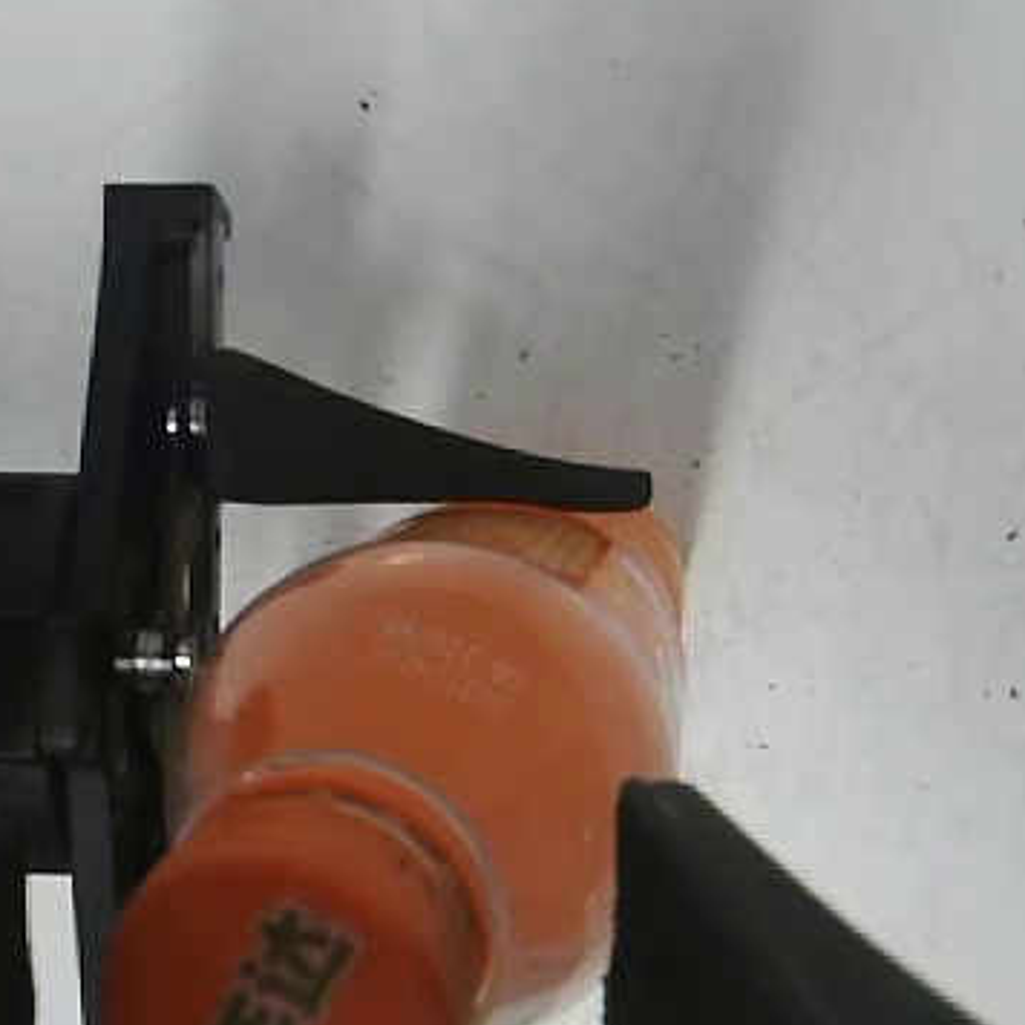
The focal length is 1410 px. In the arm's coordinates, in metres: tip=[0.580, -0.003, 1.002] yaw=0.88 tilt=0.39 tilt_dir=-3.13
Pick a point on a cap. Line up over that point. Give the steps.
Cap: pixel (297, 1017)
Going straight down, the gripper lands at: (324, 900)
Gap right in the picture ~ 0.002 m
Gap up in the picture ~ -0.002 m
Picture right, in the arm's axes = (cos(yaw), sin(yaw)) = (cos(0.88), sin(0.88)) = (0.637, 0.771)
Picture up, in the arm's axes = (-sin(yaw), cos(yaw)) = (-0.771, 0.637)
Move = gap right * picture right + gap up * picture up = 0.002 * (0.637, 0.771) + (-0.002) * (-0.771, 0.637) = (0.003, 0.000) m
New position = tip + move = (0.580, -0.003) + (0.003, 0.000) = (0.583, -0.003) m
Length of the move = sqrt(0.003**2 + 0.000**2) = 0.003 m
Lined up already (within 0.02 m)? 0.003 < 0.02, so yes
